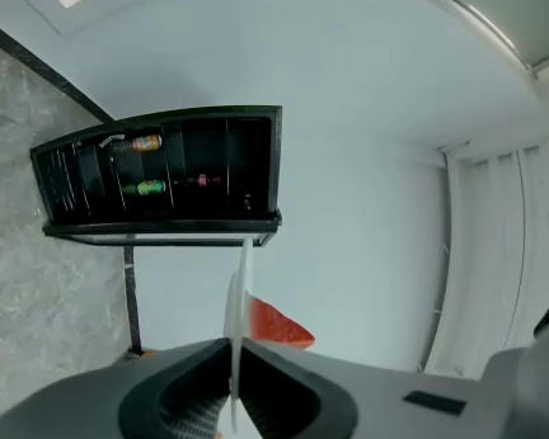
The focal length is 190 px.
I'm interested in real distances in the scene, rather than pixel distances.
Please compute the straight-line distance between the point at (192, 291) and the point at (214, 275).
0.184 metres
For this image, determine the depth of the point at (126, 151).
0.671 metres
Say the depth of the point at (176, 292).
1.085 metres
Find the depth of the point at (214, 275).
1.122 metres
